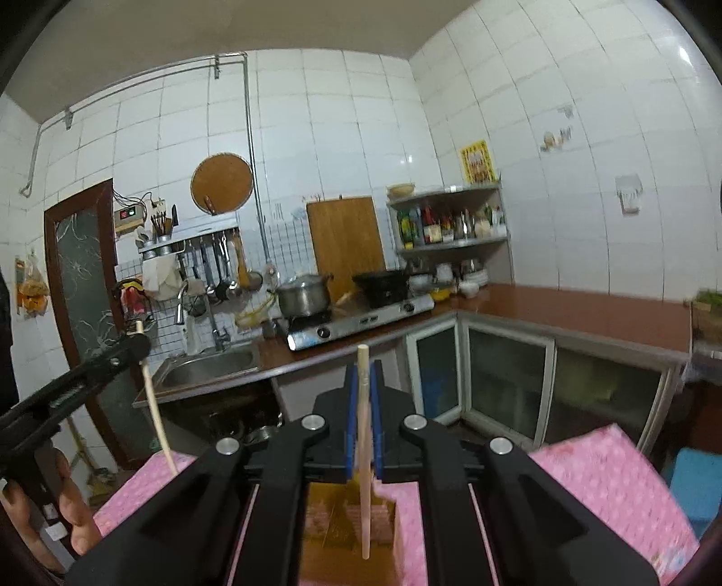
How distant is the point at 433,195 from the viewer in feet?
5.140

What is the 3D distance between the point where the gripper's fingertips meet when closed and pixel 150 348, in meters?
0.164

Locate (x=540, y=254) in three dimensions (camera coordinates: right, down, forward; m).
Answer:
(1.034, -0.245, 1.359)

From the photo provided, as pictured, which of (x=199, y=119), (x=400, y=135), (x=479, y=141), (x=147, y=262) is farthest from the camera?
(x=400, y=135)

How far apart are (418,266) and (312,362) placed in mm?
1088

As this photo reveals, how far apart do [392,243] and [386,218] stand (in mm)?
173

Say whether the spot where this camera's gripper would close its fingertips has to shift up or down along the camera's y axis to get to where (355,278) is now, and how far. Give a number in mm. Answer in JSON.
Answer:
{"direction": "up", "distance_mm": 126}

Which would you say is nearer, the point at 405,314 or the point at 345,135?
the point at 405,314

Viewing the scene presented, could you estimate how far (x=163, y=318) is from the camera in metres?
1.280

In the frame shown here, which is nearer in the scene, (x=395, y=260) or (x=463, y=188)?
(x=463, y=188)

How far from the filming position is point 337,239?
163.8 cm

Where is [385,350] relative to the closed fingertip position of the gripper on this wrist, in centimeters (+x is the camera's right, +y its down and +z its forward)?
(10.6, 21.2, 112.5)

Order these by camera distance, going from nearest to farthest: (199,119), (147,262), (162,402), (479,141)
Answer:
1. (162,402)
2. (147,262)
3. (199,119)
4. (479,141)

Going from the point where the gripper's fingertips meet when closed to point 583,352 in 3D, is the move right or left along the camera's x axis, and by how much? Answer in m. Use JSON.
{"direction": "right", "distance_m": 0.750}

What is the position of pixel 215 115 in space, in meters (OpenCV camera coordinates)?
(-0.899, -1.114, 1.264)

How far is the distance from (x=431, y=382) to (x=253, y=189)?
55.99 inches

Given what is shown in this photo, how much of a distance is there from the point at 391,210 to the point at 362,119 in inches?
27.41

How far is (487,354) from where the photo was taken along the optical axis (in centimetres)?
121.6

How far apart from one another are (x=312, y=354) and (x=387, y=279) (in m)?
0.536

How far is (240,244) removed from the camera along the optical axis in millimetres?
1385

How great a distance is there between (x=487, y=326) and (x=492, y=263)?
2.420 feet

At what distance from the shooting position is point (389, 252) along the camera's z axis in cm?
181.2

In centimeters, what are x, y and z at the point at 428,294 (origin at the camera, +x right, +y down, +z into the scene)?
(33.4, -0.8, 136.9)

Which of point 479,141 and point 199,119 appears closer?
point 199,119

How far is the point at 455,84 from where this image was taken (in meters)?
1.469

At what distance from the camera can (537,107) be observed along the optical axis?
1035mm

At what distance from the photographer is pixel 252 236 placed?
4.747 ft
